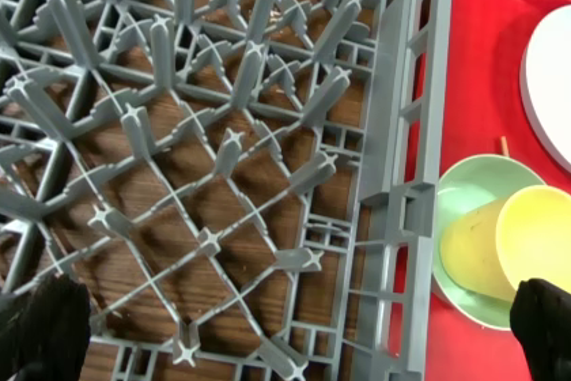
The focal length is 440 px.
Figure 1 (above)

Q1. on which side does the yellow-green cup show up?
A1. Right.

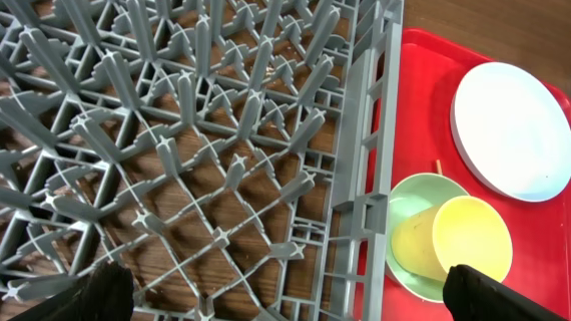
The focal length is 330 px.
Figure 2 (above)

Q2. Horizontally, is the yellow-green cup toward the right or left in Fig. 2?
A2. Right.

